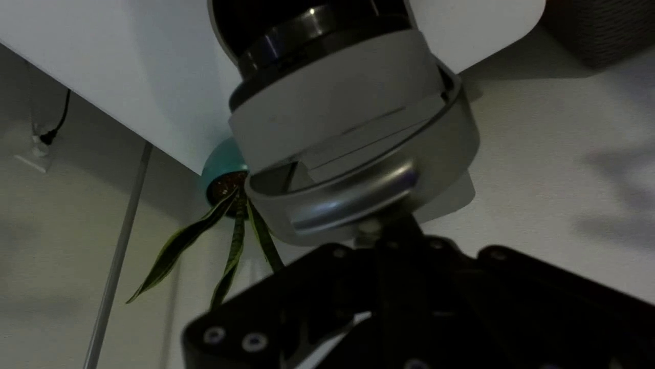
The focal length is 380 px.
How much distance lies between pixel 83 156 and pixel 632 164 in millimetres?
1297

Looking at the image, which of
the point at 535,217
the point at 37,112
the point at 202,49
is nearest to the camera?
the point at 202,49

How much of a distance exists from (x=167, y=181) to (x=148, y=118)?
74.2 cm

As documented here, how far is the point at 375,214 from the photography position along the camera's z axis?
5.60 inches

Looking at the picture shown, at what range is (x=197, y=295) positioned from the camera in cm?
105.6

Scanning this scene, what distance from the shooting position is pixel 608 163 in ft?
2.08

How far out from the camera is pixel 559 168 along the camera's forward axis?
0.67 metres

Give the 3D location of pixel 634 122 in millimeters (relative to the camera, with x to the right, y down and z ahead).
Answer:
(520, -107, 637)

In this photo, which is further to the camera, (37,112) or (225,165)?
(37,112)

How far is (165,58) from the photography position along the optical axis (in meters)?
0.55

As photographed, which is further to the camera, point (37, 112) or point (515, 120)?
point (37, 112)

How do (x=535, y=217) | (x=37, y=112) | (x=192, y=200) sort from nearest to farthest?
(x=535, y=217), (x=37, y=112), (x=192, y=200)

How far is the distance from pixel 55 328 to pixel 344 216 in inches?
39.28

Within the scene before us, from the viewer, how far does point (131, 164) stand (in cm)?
123.2

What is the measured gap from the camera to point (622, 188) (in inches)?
23.96

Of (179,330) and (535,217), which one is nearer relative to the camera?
(535,217)

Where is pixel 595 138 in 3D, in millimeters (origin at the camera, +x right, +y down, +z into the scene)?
(472, -84, 662)

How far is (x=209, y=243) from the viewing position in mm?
1131

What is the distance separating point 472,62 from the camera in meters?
0.58

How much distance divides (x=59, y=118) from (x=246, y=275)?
0.69 metres

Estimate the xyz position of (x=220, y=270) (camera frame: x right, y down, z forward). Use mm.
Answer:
(-302, 237, 1055)

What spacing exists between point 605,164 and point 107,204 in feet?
3.96
